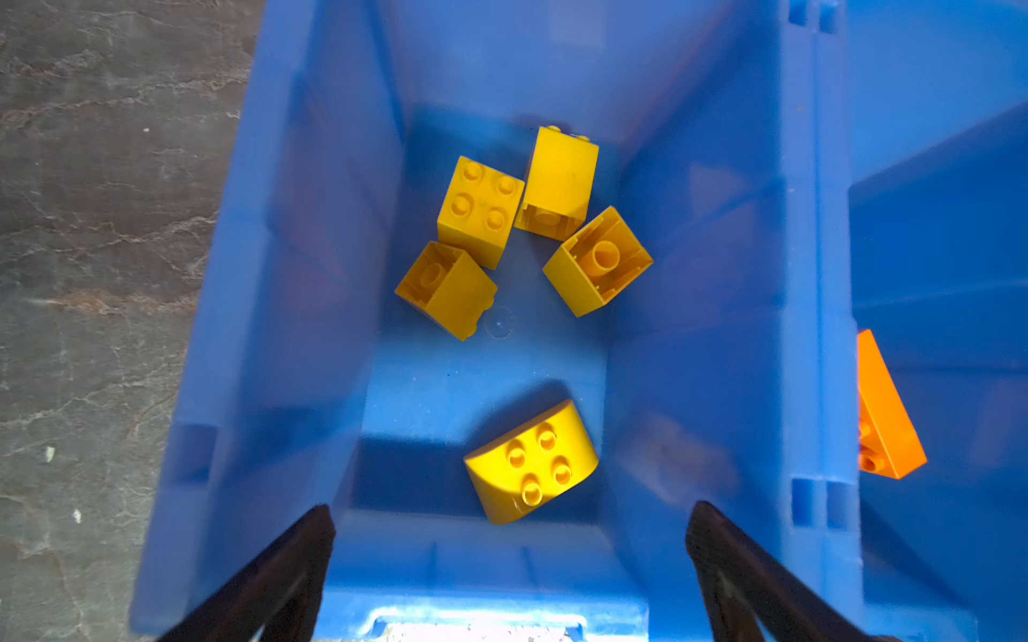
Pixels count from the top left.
the yellow lego located at x=522, y=469 longest dimension:
6 centimetres
the blue container located at x=337, y=404 z-depth:
14 centimetres
lens-to-yellow brick located at x=444, y=286 distance:
17 centimetres
the yellow brick located at x=444, y=286 width across:
4 centimetres
